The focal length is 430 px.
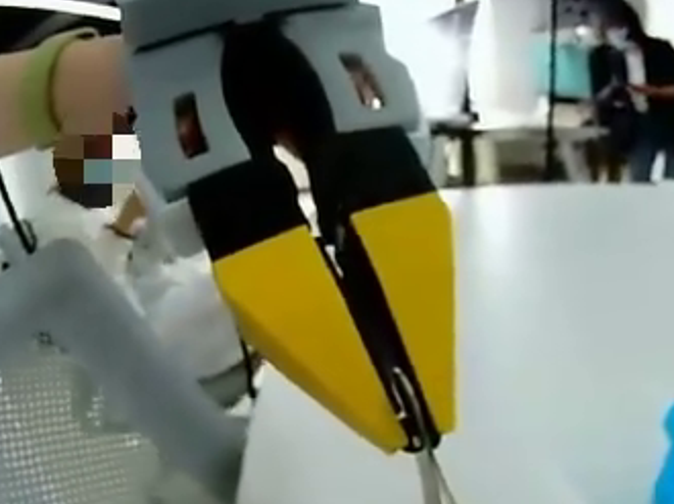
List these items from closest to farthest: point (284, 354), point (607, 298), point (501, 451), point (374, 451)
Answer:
point (284, 354) → point (501, 451) → point (374, 451) → point (607, 298)

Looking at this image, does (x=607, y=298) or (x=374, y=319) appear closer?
(x=374, y=319)

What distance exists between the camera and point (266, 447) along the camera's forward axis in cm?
23.1

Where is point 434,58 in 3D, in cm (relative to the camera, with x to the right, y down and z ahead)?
(17.9, -42.6, 85.8)

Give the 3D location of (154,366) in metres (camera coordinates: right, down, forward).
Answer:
(-0.105, 0.057, 0.221)

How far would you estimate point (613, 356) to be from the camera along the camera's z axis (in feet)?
0.790

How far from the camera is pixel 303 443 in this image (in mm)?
229

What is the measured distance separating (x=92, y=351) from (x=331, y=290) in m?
0.178

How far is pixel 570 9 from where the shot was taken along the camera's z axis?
1481mm

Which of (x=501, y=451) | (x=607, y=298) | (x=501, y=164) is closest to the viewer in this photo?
(x=501, y=451)

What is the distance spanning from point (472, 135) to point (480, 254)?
0.526 meters

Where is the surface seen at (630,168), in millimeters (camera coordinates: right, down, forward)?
(1422, -494, 1798)

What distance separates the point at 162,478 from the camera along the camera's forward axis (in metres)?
0.196

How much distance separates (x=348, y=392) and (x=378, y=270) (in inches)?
0.96

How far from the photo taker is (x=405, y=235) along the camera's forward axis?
0.287 ft

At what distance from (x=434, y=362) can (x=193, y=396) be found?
7.63 inches

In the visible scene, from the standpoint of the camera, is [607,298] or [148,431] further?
[607,298]

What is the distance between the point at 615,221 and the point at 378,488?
1.612 feet

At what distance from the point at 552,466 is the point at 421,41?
3.202 ft

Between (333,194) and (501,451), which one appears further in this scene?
(501,451)

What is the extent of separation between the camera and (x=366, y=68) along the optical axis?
11.3 centimetres

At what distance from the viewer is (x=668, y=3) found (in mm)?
2549

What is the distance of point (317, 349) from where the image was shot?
0.256 ft
